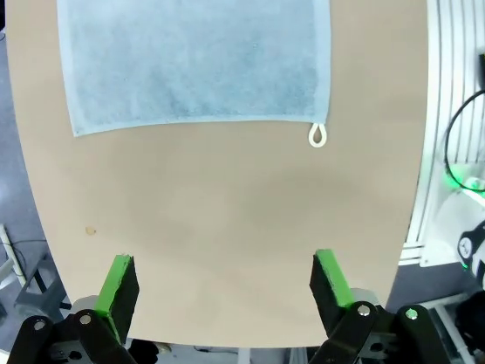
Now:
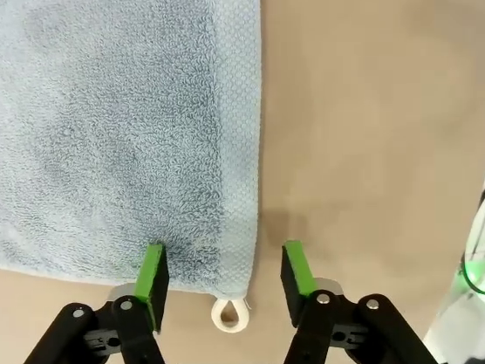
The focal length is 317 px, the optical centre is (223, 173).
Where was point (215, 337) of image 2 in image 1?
[309, 152]
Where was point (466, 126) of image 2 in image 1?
[413, 50]
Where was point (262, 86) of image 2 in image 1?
[331, 31]
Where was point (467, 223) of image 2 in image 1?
[424, 97]
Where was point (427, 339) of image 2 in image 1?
[433, 234]
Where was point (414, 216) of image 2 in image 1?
[395, 88]
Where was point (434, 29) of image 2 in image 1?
[395, 11]
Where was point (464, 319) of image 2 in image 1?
[455, 208]
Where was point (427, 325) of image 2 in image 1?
[417, 161]
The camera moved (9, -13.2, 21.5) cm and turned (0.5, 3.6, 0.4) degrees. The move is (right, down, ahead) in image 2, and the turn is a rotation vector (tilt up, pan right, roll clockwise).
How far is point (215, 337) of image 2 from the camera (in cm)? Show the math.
Same point in image 1: (309, 152)
Lens distortion: too large to triangulate
Depth ~ 18.9 cm
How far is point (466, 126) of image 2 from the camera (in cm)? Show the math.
Same point in image 1: (413, 50)
Lens distortion: too large to triangulate
Depth ~ 13.4 cm
